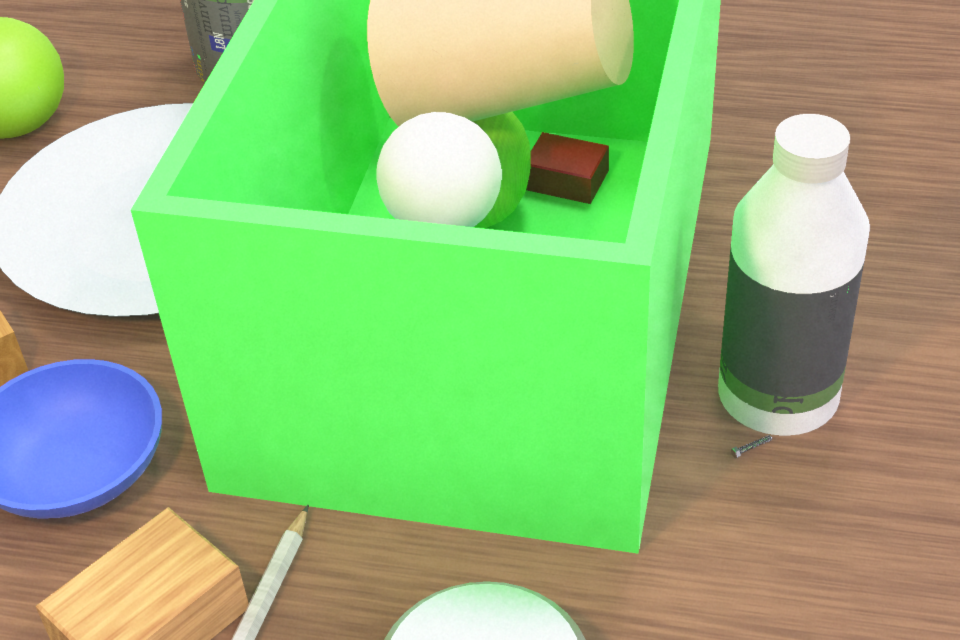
camera to the ball located at (439, 171) distance pls
1: 105.1cm 2: 64.7cm
Answer:
2: 64.7cm
In the real world, how wide is the bottle located at (793, 283)?
1: 5.6cm 2: 9.1cm
Answer:
1: 5.6cm
